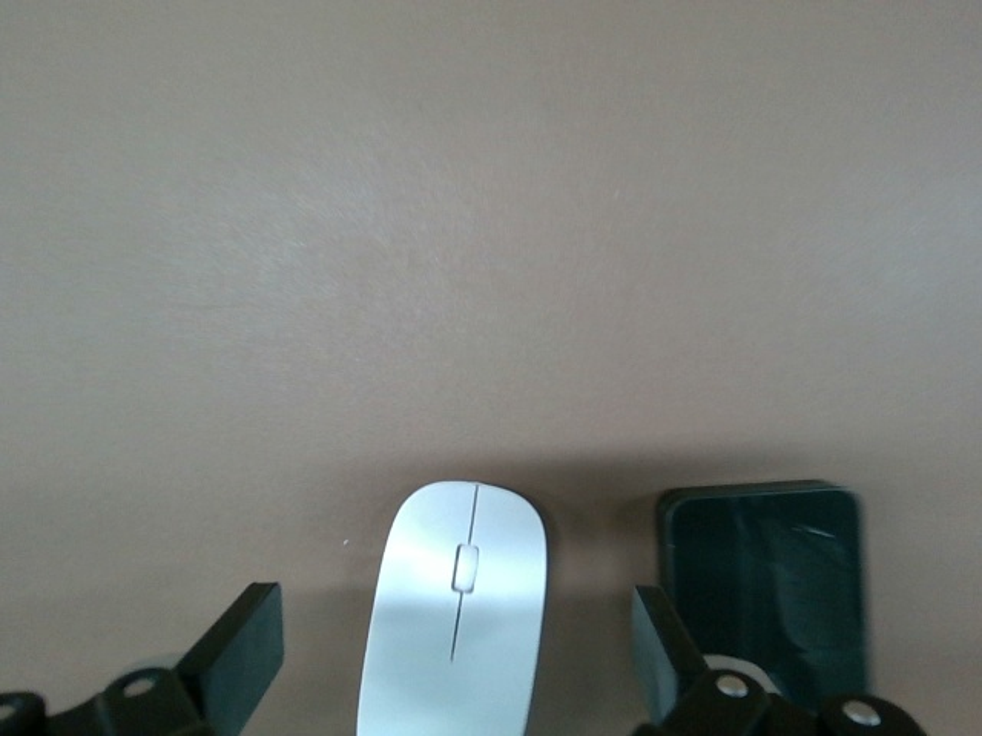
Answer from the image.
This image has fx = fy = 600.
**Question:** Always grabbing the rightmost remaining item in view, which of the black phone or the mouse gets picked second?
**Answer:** the mouse

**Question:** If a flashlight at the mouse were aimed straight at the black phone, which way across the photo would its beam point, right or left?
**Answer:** right

